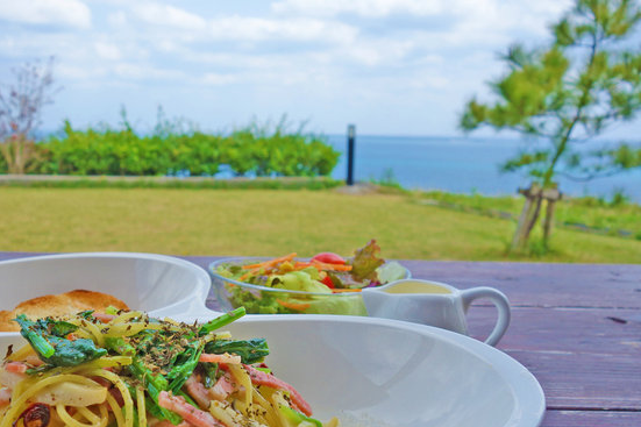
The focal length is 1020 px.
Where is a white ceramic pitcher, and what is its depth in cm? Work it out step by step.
Location: (435, 305)
Edge pixels: (362, 296), (510, 313)
Size in pixels = √((510 - 362)² + (313 - 296)²) = 149 px
Actual size ≈ 7.2 cm
Depth = focal length · actual size / size in pixels = 1020 · 7.2 / 149 = 49.3 cm
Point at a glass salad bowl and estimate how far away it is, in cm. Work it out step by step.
Location: (287, 297)
Edge pixels: (211, 285), (408, 276)
Size in pixels = √((408 - 211)² + (285 - 276)²) = 197 px
Actual size ≈ 10.9 cm
Depth = focal length · actual size / size in pixels = 1020 · 10.9 / 197 = 56.4 cm
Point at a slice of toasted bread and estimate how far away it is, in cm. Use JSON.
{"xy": [45, 310], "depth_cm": 54.8}
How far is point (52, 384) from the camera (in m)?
0.376
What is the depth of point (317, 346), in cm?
46.3
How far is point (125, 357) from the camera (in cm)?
38.7
